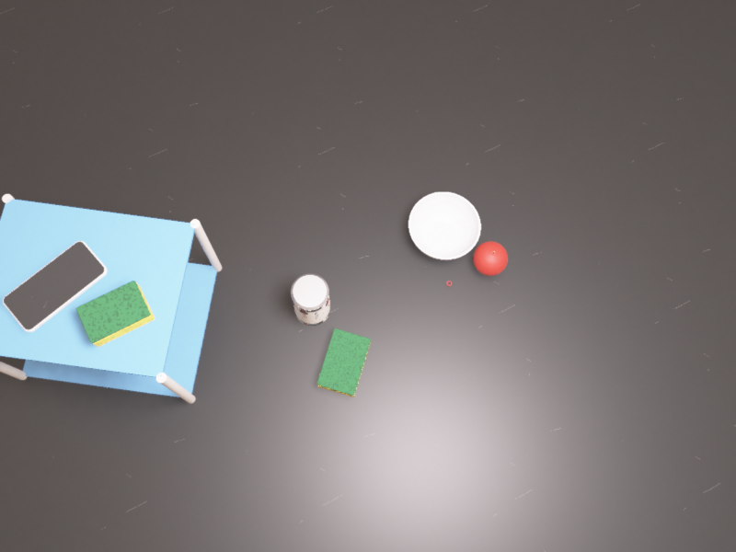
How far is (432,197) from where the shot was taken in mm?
1419

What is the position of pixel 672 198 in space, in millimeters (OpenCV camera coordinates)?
(611, -156, 1485)

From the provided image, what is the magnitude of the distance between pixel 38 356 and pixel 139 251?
0.22 m

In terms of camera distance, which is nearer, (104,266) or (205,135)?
(104,266)

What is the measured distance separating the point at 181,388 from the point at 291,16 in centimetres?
84.1

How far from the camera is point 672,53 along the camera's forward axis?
1.59m

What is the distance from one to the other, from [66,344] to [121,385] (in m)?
0.23

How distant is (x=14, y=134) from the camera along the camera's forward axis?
1481mm

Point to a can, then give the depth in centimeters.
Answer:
(311, 299), 127.1 centimeters

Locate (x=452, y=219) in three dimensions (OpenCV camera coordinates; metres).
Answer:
(0.165, -0.111, 1.449)

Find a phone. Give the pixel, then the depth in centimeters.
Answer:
[54, 286], 114.6 centimeters

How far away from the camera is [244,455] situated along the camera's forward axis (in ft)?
4.29

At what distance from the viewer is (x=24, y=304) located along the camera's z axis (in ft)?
3.73

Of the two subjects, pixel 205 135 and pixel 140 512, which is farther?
pixel 205 135

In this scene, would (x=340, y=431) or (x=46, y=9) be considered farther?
(x=46, y=9)

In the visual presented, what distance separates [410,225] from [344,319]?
21.7 cm

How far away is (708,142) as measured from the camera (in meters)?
1.53

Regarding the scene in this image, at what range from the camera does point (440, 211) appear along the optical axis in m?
1.45

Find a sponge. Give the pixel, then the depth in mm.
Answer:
(115, 314), 1111 mm

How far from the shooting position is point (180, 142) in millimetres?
1488
